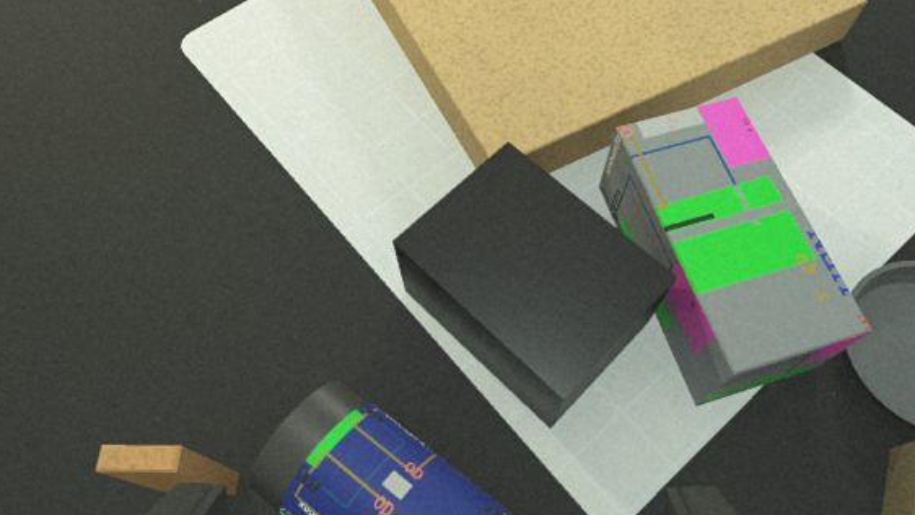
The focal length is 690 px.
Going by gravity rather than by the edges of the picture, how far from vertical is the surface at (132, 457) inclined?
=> ~90 degrees
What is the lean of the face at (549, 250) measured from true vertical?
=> ~90 degrees
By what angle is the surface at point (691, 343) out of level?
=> ~90 degrees
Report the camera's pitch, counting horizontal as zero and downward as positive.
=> ~64 degrees
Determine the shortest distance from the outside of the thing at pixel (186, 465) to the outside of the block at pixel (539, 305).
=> ~10.0 centimeters
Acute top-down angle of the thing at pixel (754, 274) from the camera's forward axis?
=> ~13 degrees
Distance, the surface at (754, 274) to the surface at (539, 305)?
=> ~8.4 centimeters
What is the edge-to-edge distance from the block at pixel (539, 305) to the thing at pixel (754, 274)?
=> ~0.4 centimeters
